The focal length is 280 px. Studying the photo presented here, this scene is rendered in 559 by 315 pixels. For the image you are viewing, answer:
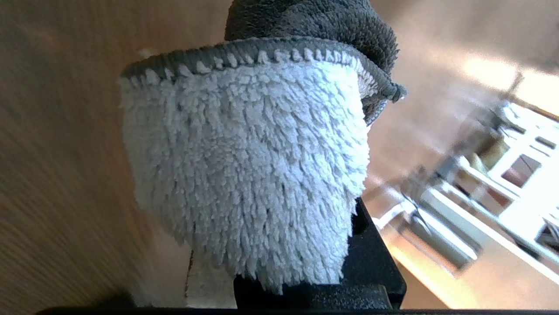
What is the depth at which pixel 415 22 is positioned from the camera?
0.41 metres

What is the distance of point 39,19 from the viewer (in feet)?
0.51

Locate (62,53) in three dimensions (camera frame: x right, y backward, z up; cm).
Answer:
(-13.1, -17.0, 6.5)

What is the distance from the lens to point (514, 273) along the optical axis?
117.4cm

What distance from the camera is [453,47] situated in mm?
533

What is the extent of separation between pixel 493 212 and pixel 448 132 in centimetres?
68.7

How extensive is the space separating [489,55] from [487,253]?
36.75 inches

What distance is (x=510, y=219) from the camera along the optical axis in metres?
1.24

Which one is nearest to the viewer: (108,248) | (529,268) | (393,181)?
(108,248)

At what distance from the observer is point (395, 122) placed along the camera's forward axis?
572 millimetres

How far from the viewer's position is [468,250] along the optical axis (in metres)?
1.21

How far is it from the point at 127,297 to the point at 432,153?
0.89 meters

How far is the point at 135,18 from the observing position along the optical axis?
0.18 metres

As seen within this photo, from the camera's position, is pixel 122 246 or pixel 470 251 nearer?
pixel 122 246

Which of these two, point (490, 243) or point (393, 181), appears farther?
point (490, 243)

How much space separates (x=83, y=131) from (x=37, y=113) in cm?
2.7

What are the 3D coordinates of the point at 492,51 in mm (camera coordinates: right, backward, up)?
(506, -669, 262)

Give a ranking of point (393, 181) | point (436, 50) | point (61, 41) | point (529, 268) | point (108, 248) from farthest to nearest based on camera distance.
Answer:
1. point (529, 268)
2. point (393, 181)
3. point (436, 50)
4. point (108, 248)
5. point (61, 41)

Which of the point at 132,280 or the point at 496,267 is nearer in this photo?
the point at 132,280

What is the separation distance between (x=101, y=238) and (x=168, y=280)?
0.397ft

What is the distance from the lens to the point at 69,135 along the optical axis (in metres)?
0.20

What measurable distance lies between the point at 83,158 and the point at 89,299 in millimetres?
169

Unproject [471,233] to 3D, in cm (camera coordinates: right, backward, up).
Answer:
(83.5, -122.7, -31.2)
